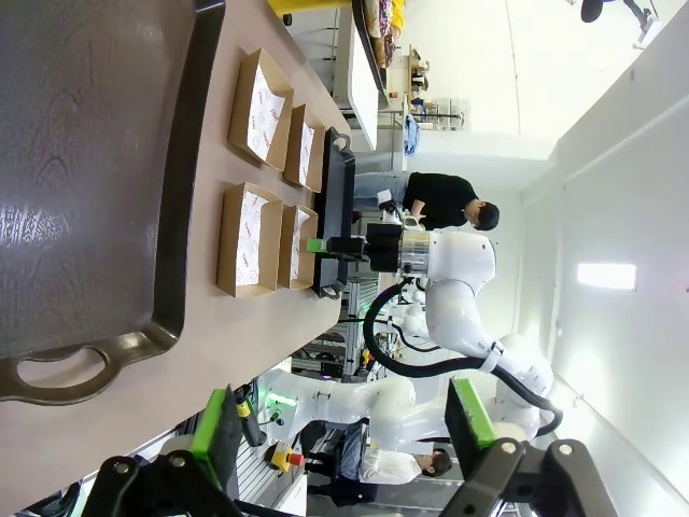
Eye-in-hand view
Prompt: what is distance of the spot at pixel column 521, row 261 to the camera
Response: 184 in

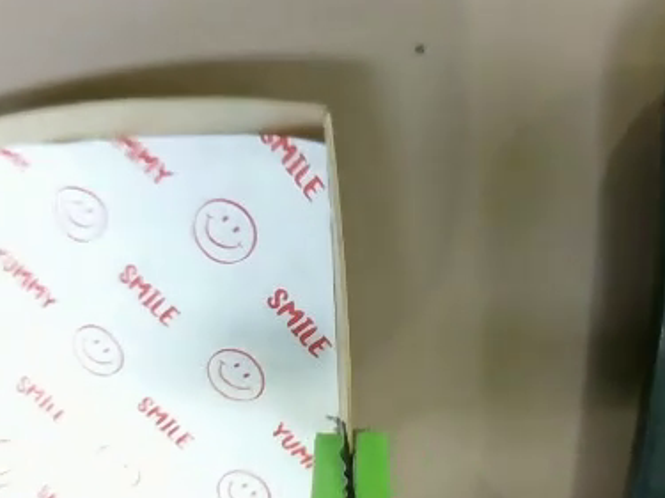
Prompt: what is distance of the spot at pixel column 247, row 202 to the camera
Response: 6 in

